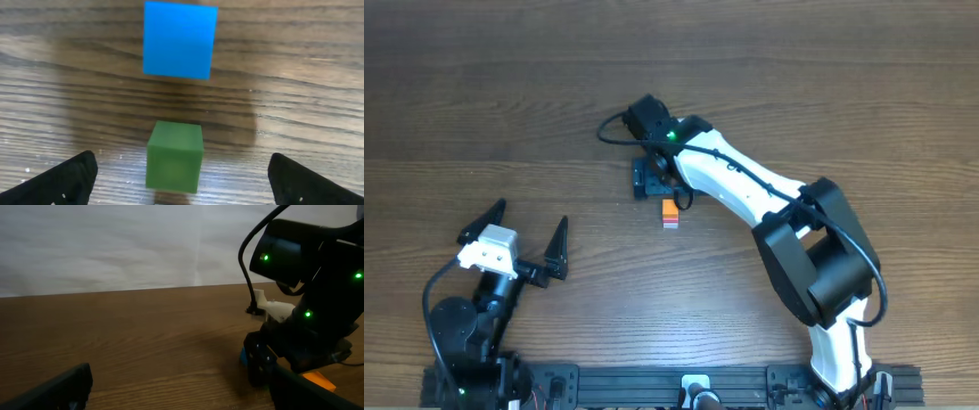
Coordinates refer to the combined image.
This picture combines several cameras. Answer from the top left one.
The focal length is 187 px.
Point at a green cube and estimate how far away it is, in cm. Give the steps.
Pixel: (175, 156)
Opposite edges: (170, 191), (178, 123)
Size in pixels = √((178 − 170)² + (191 − 123)²) = 68 px
Physical size ≈ 3.5 cm
Depth = focal length × physical size ÷ size in pixels = 187 × 3.5 ÷ 68 = 9.6 cm
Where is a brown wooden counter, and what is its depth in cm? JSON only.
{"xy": [295, 91], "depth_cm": 10.2}
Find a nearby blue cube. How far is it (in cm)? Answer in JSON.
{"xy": [179, 39], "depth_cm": 7.3}
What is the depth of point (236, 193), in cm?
12.4
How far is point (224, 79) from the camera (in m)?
0.101
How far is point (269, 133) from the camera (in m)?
0.110
